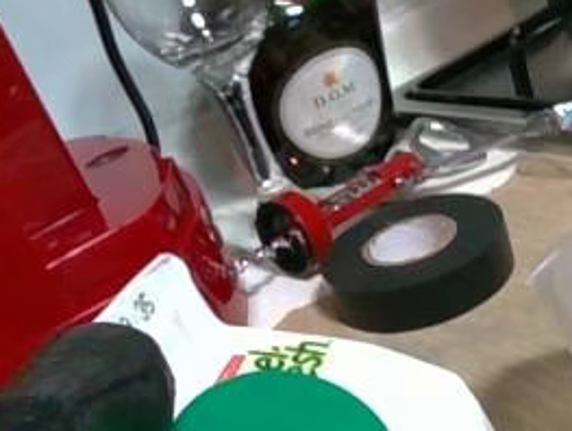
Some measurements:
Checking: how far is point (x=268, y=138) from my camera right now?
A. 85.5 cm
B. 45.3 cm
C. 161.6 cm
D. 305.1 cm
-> B
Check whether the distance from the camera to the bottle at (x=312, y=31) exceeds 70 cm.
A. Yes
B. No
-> B
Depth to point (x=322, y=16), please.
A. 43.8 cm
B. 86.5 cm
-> A
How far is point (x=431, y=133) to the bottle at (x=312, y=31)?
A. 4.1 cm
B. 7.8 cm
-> B
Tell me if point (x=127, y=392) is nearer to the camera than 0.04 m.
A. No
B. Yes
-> A
